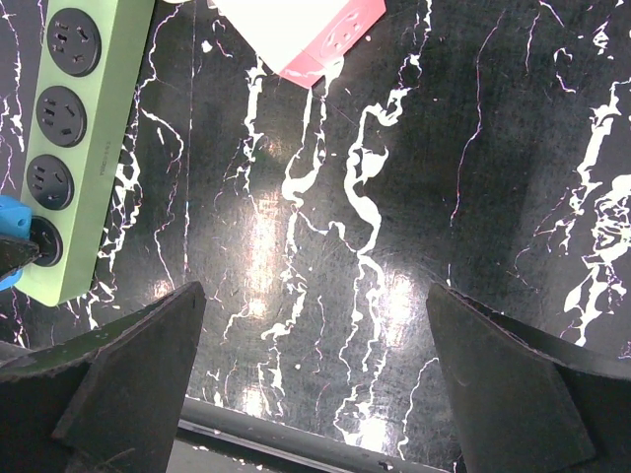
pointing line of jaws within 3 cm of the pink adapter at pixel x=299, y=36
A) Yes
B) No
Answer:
B
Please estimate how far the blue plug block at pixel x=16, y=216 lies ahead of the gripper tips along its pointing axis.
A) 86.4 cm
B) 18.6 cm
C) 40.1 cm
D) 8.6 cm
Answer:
D
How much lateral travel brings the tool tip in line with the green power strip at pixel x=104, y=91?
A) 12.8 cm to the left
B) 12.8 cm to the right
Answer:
A
